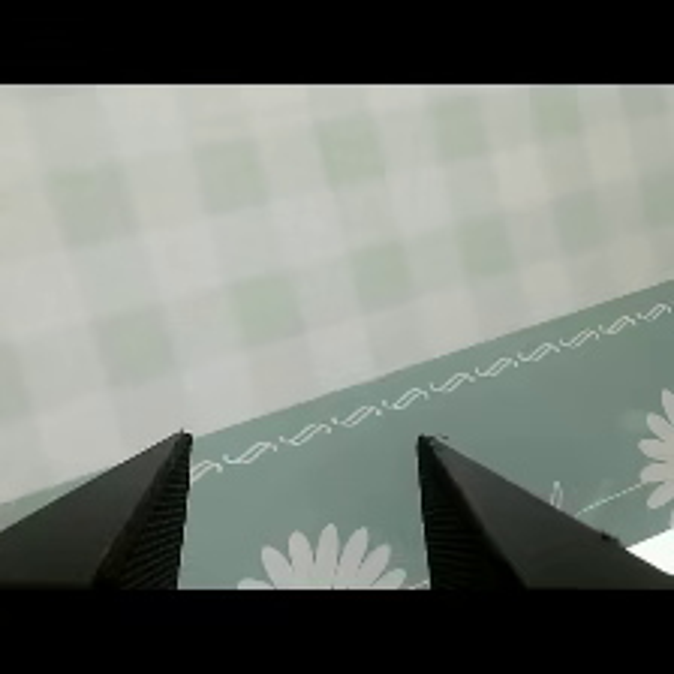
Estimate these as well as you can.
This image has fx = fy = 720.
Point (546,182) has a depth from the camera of 0.486 m.
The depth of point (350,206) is 0.436 m.
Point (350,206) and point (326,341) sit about 0.083 m from each other.
